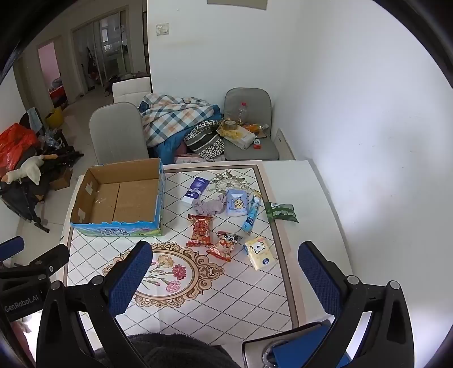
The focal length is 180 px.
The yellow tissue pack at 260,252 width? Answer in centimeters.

6.7cm

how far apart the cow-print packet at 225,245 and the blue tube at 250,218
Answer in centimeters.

13.0cm

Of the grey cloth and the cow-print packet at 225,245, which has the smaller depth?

the cow-print packet

